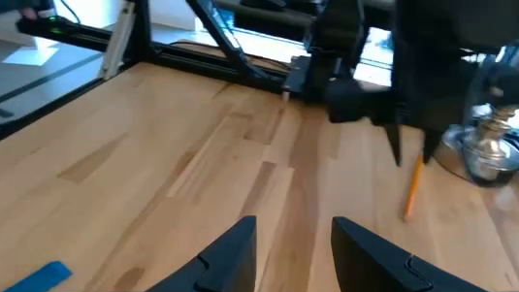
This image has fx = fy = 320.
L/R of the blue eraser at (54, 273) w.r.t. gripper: left
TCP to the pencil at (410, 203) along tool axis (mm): 269
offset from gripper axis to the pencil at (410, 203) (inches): 6.7 to the right / 4.7 down
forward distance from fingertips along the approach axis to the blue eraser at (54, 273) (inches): 4.6
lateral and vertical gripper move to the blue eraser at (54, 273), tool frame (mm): 189 to the left / 111 down
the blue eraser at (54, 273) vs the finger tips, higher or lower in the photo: lower
